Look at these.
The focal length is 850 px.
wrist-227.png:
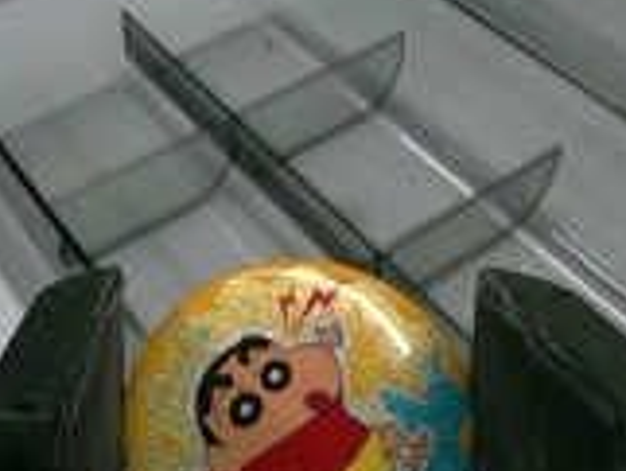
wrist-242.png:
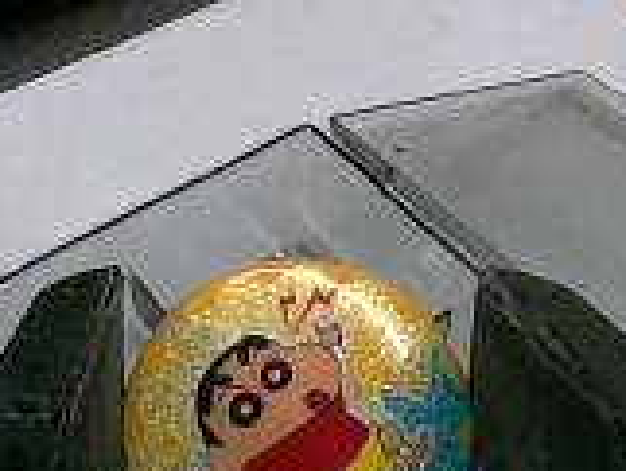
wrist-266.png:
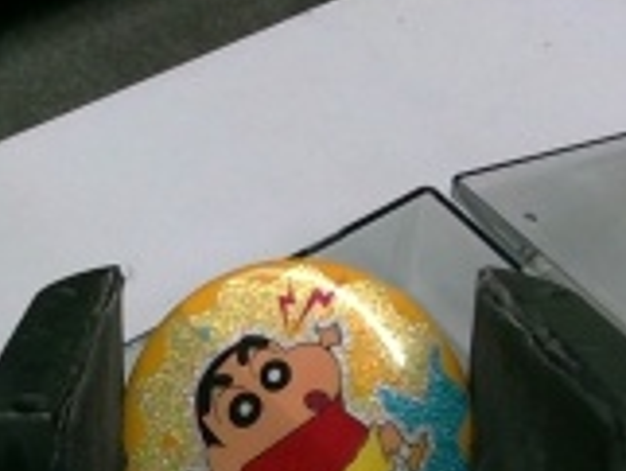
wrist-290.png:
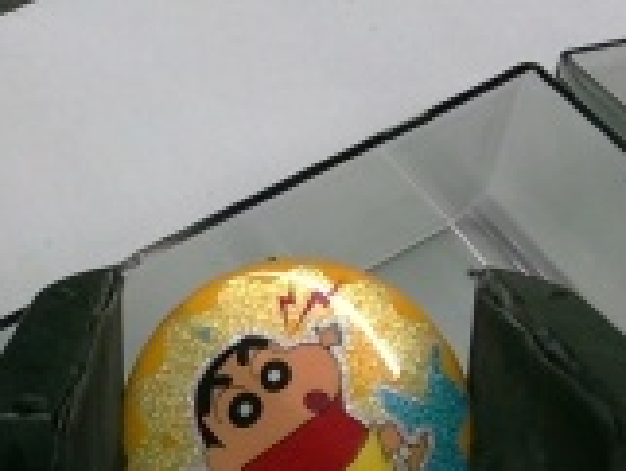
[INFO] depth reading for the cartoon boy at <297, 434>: 85 mm
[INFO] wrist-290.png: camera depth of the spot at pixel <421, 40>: 239 mm
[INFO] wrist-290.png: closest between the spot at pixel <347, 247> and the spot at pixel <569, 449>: the spot at pixel <569, 449>
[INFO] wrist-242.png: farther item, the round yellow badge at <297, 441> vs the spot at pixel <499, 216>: the spot at pixel <499, 216>
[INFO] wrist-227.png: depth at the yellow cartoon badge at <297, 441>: 86 mm
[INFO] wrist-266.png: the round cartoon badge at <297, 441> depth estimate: 85 mm
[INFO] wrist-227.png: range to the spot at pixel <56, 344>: 79 mm
